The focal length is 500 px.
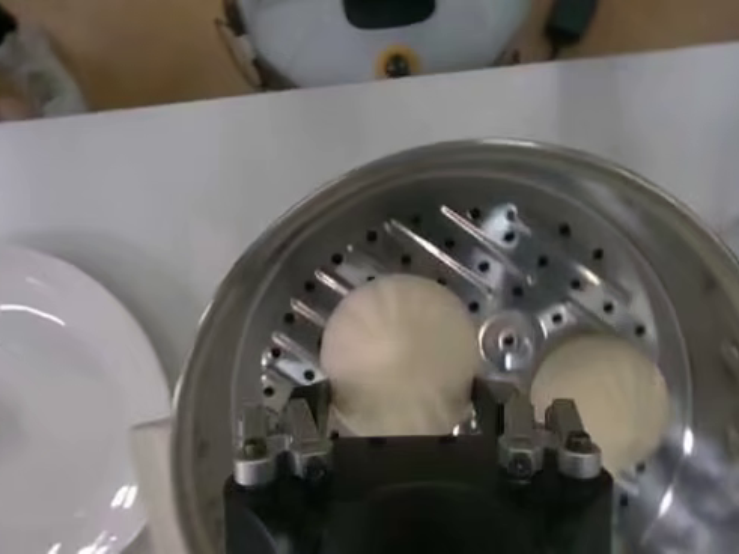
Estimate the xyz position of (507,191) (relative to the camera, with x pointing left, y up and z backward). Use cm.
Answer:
(-8.1, 5.0, -28.9)

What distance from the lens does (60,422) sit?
46.1 centimetres

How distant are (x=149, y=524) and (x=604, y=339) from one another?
10.64 inches

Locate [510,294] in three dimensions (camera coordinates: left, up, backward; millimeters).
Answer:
(-85, -10, -295)

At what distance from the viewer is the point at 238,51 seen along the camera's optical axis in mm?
1084

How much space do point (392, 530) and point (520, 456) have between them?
0.165ft

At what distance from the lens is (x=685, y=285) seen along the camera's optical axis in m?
0.272

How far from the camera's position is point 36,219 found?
1.477 feet

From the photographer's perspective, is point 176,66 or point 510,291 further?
point 176,66

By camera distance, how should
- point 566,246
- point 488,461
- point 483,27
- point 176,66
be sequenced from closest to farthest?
point 488,461 → point 566,246 → point 483,27 → point 176,66

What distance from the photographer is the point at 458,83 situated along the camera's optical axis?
0.436m

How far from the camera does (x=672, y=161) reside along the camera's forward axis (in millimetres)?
436

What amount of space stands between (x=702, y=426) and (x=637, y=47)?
1.170m

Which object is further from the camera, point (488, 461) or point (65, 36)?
point (65, 36)

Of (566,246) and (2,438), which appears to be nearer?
(566,246)

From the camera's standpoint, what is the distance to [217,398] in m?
0.275

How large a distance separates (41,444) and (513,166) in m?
0.474

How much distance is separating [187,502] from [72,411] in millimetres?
285

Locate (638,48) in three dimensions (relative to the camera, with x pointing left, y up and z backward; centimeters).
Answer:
(-64.3, 54.3, -115.8)

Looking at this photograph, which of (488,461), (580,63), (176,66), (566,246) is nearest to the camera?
(488,461)

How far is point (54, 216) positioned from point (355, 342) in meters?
0.355

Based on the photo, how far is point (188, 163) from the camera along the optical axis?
445 mm

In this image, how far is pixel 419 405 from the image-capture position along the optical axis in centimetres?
22.5
